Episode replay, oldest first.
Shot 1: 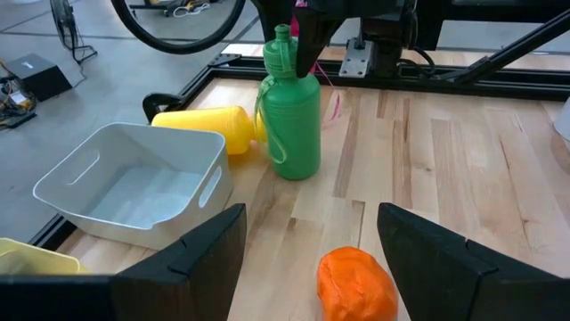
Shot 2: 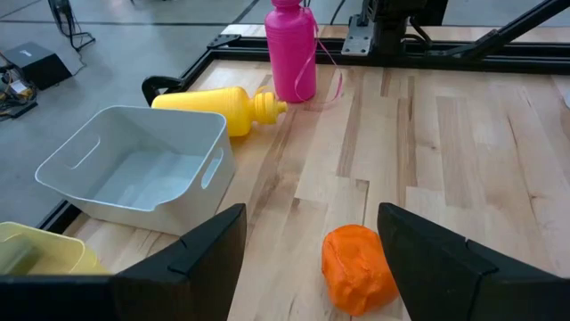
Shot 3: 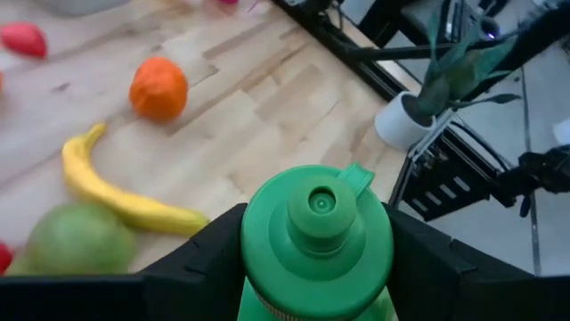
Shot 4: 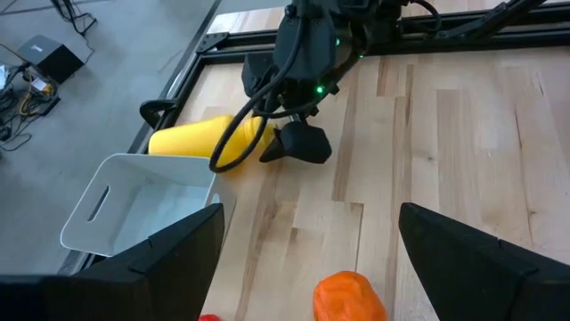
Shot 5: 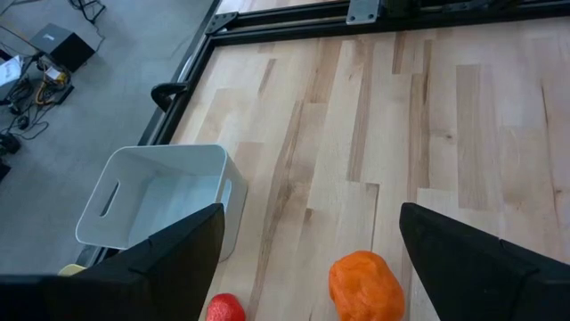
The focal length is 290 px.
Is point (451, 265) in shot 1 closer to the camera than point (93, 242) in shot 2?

yep

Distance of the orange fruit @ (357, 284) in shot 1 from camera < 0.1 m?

nope

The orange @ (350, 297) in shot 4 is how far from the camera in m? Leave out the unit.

0.262

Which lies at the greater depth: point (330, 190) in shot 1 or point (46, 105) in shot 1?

point (46, 105) in shot 1

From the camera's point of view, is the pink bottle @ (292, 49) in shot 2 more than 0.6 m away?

nope

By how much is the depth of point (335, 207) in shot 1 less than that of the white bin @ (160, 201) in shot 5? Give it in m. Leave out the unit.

0.082

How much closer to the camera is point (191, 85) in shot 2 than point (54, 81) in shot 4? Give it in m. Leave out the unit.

1.955

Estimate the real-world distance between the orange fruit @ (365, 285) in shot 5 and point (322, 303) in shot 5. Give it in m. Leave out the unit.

0.081

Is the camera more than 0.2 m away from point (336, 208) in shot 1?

yep

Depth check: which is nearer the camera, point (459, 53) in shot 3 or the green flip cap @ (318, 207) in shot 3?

green flip cap @ (318, 207) in shot 3

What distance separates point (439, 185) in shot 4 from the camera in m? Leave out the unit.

0.356

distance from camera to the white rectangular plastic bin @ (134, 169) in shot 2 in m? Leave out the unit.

0.415

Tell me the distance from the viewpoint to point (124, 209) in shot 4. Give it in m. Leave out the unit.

0.446

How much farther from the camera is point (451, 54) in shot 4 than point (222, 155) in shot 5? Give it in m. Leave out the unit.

0.068

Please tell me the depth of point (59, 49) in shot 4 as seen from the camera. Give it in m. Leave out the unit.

2.460

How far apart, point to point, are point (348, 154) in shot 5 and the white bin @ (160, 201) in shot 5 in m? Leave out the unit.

0.294

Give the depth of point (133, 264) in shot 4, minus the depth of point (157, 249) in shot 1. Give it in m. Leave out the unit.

-0.275

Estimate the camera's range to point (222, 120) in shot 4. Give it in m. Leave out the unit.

0.414

